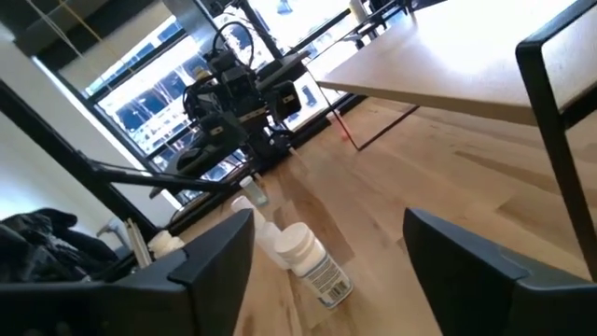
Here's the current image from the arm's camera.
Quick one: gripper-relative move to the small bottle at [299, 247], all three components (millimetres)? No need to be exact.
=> 15 mm left, 112 mm down, 142 mm forward.
